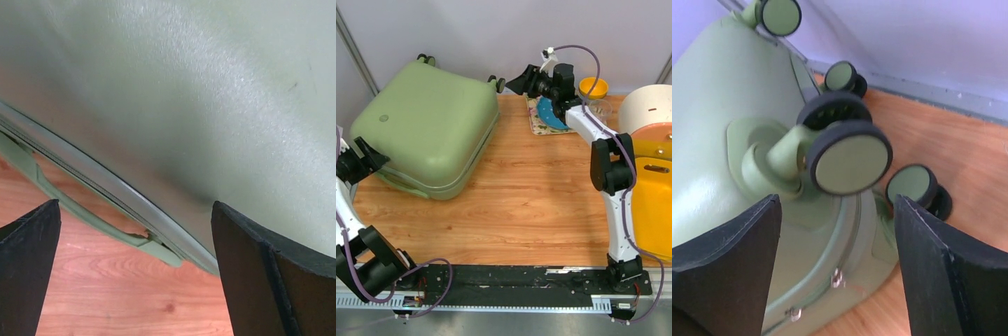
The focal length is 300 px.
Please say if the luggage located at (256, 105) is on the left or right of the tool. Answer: Right
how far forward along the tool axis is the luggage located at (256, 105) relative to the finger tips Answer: 27 mm
